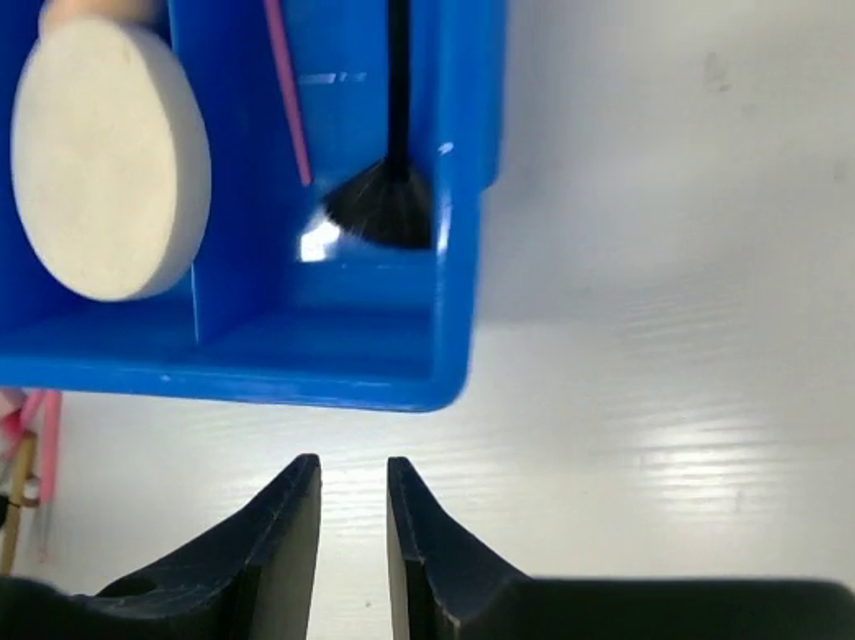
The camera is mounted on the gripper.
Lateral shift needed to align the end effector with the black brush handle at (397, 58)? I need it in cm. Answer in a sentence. The left/right gap between the gripper fingers and the black brush handle at (397, 58) measures 1.1 centimetres right.
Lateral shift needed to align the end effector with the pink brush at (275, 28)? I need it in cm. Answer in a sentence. The left/right gap between the gripper fingers and the pink brush at (275, 28) measures 3.1 centimetres left.
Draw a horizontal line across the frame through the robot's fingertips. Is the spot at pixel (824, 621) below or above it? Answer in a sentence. The spot at pixel (824, 621) appears below the robot's fingertips in the frame.
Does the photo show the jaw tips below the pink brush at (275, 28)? Yes.
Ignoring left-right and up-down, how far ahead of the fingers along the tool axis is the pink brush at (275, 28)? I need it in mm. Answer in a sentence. The fingertips would draw even with the pink brush at (275, 28) after a forward move of 165 millimetres.
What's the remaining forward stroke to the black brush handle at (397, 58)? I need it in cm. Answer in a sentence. For the fingertips to be even with the black brush handle at (397, 58), the arm must advance 12.7 centimetres.
